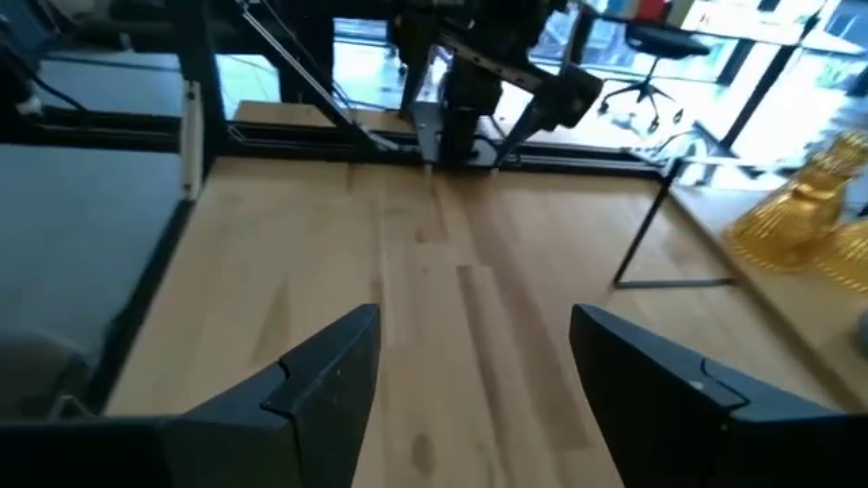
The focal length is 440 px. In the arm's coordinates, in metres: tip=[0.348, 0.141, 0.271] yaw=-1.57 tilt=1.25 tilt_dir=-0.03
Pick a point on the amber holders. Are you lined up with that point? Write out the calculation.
Amber holders: at (800, 217)
Going straight down, the gripper lands: below the image
Error right in the image ≈ 0.305 m
Error up in the image ≈ 0.232 m
Image right, in the arm's axes = (cos(yaw), sin(yaw)) = (cos(-1.57), sin(-1.57)) = (0.001, -1.000)
Image up, in the arm's axes = (-sin(yaw), cos(yaw)) = (1.000, 0.001)
Move = error right × image right + error up × image up = 0.305 × (0.001, -1.000) + 0.232 × (1.000, 0.001) = (0.232, -0.305) m
New position = tip + move = (0.348, 0.141) + (0.232, -0.305) = (0.580, -0.164) m
Length of the move = √(0.232² + (-0.305)²) = 0.383 m
Lined up (within 0.02 m)? 0.383 ≥ 0.02, so no
